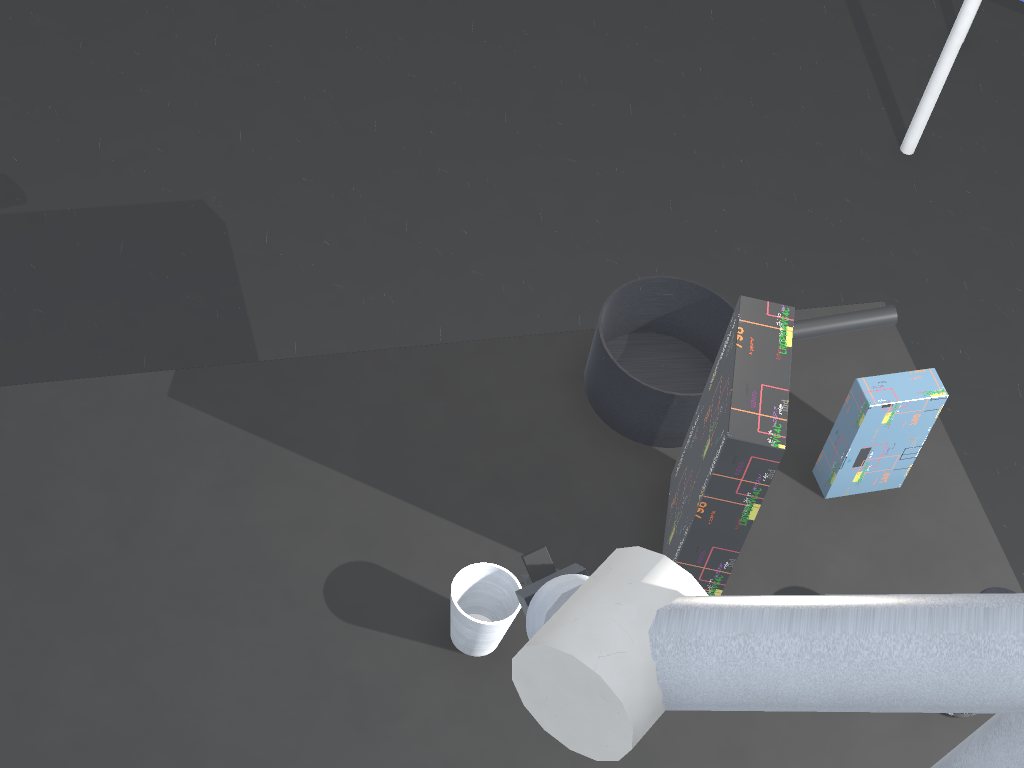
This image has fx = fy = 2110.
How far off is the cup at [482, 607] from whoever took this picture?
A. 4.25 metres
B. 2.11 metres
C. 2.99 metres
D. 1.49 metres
B.

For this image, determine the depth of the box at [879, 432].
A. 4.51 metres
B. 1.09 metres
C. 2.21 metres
C.

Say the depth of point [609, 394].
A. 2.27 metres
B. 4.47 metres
A.

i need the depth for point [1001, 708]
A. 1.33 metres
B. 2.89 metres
A.

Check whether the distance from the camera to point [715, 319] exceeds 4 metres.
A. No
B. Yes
A.

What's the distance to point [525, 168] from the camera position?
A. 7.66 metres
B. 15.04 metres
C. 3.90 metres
C.

